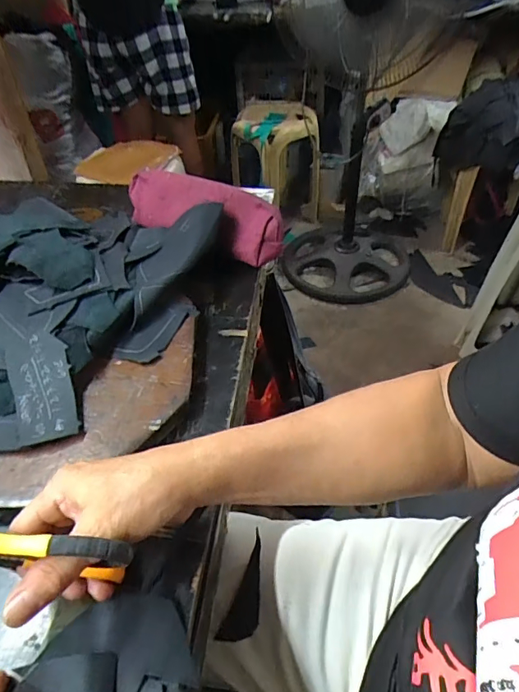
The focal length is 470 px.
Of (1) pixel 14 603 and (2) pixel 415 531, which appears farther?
(2) pixel 415 531

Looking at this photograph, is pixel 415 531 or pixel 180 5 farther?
pixel 180 5

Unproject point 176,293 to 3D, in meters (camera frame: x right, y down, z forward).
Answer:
(-0.091, -0.057, 0.518)

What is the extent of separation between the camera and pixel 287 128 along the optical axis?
167.1cm

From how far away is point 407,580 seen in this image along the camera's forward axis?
0.409m

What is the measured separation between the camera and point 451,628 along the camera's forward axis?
8.91 inches

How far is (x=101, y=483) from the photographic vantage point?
0.279m

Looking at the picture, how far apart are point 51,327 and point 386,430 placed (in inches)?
12.51

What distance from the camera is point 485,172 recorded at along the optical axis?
150.0cm

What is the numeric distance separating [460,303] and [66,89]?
1.691 metres

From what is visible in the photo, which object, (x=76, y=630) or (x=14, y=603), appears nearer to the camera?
(x=14, y=603)

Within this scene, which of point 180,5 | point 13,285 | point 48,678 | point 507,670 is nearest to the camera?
point 507,670

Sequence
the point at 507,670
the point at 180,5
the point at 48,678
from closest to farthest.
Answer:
the point at 507,670, the point at 48,678, the point at 180,5

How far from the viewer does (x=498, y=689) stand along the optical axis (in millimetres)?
184

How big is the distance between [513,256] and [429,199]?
0.664 metres

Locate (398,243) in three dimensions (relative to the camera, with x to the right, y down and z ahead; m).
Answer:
(0.529, -0.388, 1.784)

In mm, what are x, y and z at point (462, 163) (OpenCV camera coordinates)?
(649, -581, 1500)

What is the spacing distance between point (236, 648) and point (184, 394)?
0.212 m

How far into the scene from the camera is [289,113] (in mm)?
1780

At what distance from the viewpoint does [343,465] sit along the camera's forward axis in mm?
313

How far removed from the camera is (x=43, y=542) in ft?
0.838

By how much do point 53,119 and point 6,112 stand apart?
0.574 meters

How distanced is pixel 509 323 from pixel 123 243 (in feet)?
4.340
